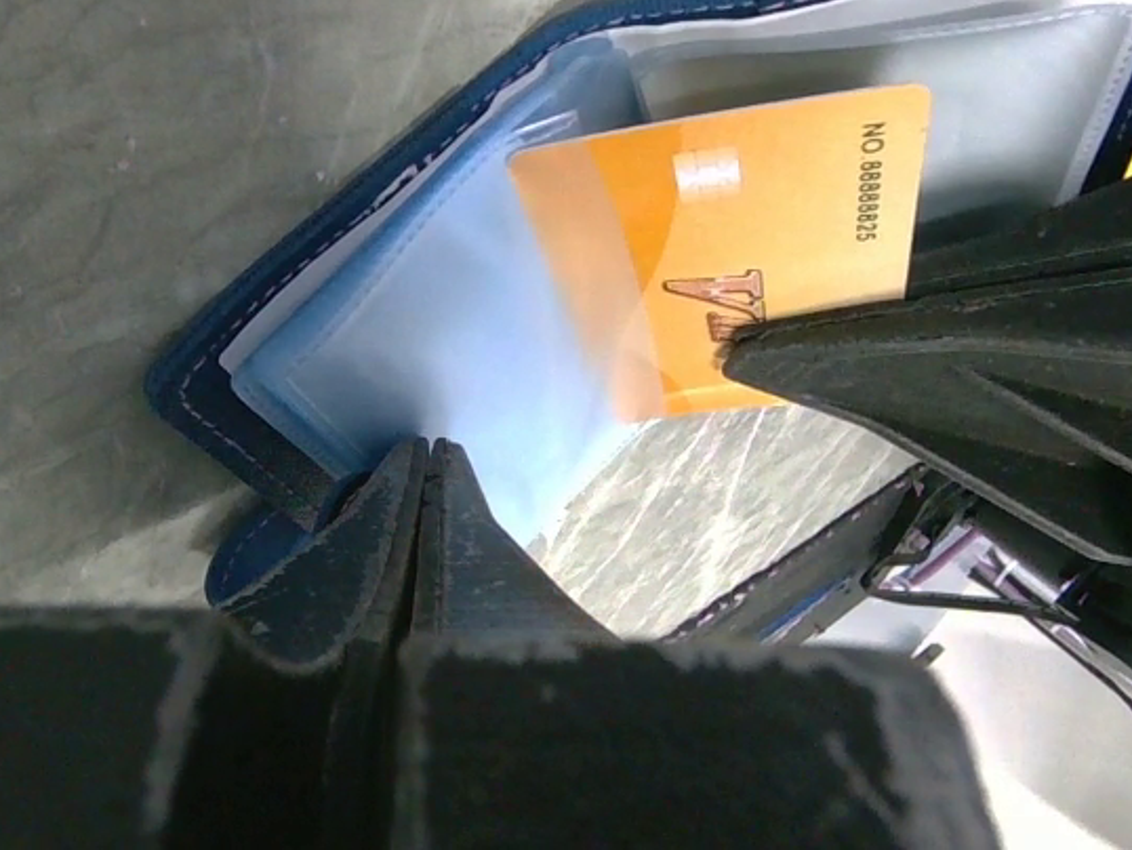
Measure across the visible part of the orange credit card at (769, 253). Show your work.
Physical size ≈ 5.3 cm
Opposite edges: (563, 290), (911, 228)
Apparent size = sqrt((911 - 563)^2 + (290 - 228)^2) = 353 px
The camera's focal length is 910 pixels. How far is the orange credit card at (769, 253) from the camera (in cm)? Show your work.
Depth = focal length * physical size / apparent size = 910 * 5.3 / 353 = 13.7 cm
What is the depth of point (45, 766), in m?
0.030
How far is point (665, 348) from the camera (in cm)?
16.6
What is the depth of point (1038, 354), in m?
0.140
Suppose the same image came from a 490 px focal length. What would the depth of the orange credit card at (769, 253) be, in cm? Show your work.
Depth = focal length * physical size / apparent size = 490 * 5.3 / 353 = 7.4 cm
